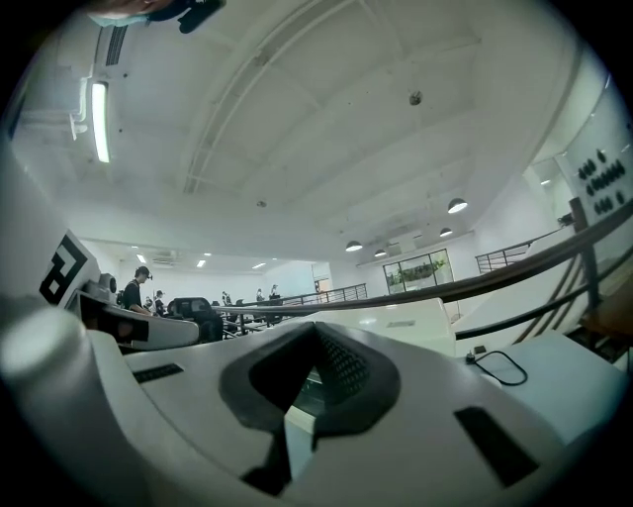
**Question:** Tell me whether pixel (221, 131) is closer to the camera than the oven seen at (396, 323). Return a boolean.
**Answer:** false

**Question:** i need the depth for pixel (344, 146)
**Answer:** Roughly 2.362 m.

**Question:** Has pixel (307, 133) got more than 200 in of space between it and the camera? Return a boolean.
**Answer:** false

